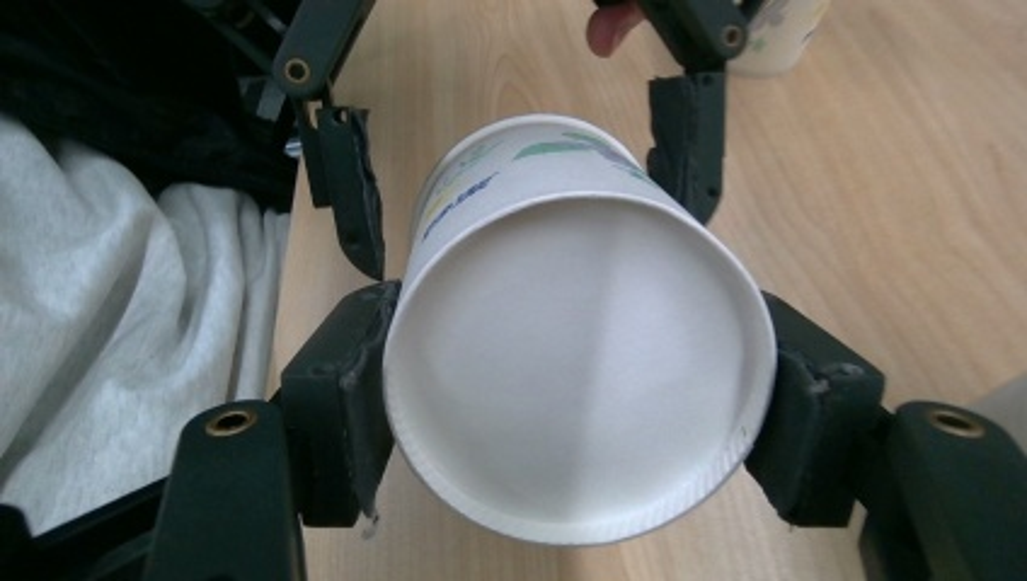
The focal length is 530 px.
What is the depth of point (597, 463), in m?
0.079
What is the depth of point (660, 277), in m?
0.071
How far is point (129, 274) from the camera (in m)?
0.227
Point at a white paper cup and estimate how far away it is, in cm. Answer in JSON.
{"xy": [580, 347], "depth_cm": 7.4}
